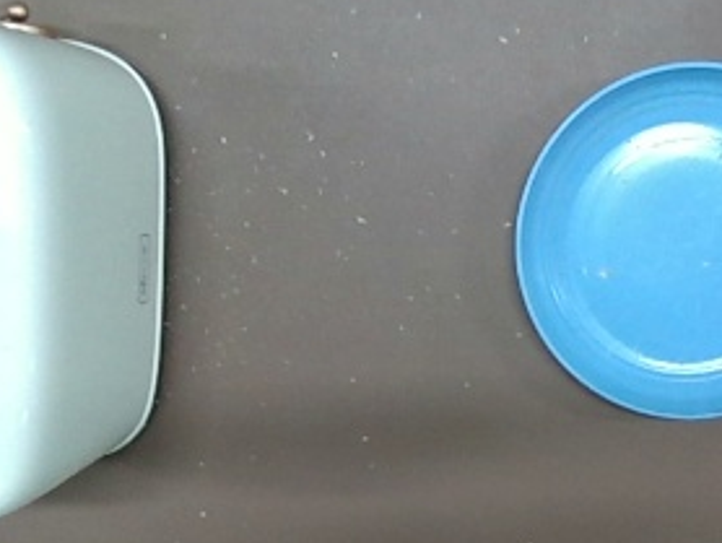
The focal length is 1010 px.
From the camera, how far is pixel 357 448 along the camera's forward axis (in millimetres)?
599

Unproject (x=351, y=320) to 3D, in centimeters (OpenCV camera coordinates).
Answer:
(-0.4, 2.9, 59.2)

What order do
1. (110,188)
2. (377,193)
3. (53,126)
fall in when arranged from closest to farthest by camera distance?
(53,126) < (110,188) < (377,193)

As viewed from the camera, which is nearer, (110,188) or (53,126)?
(53,126)

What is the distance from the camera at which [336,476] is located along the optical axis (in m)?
0.603

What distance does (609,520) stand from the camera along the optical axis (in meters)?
0.583

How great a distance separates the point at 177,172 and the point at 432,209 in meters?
0.145

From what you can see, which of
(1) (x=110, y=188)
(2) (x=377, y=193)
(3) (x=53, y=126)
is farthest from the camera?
(2) (x=377, y=193)

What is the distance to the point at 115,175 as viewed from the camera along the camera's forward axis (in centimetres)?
51.8

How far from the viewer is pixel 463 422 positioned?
58.9 centimetres

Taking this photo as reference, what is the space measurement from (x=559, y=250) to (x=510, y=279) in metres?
0.034

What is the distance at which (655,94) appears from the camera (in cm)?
54.2

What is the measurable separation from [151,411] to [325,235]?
148 millimetres

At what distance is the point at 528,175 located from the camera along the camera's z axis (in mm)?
570

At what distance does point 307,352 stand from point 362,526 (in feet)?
0.362

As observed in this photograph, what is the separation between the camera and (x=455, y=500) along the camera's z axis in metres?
0.595

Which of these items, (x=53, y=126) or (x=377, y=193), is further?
(x=377, y=193)

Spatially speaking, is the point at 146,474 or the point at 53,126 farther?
the point at 146,474

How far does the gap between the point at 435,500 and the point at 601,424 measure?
10.9 centimetres

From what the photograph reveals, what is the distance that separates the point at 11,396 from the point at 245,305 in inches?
6.74

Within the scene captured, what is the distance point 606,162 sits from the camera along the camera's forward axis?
1.818 ft

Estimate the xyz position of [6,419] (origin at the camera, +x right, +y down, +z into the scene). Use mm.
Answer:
(-149, 64, 454)

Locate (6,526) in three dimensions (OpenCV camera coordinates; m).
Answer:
(-0.210, 0.154, 0.634)
